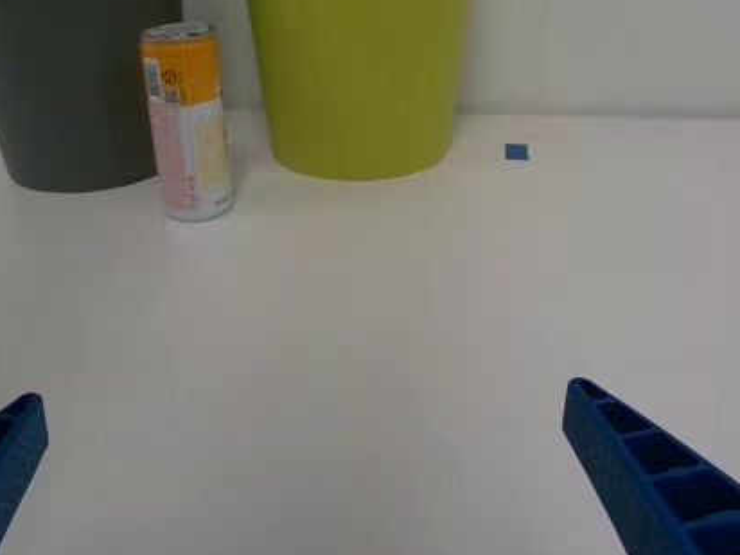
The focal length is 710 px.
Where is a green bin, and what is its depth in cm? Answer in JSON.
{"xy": [358, 13], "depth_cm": 50.4}
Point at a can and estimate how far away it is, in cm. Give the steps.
Location: (187, 121)
Edge pixels: (176, 25), (199, 219)
Span in the image = √((199 - 176)² + (219 - 25)²) = 195 px
Real span ≈ 13.8 cm
Distance = focal length × real span / span in the image = 710 × 13.8 / 195 = 50.2 cm
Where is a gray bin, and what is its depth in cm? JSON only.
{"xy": [56, 31], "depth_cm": 50.6}
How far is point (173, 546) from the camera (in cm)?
26.3
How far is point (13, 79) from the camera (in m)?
0.529
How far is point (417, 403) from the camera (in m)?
0.329
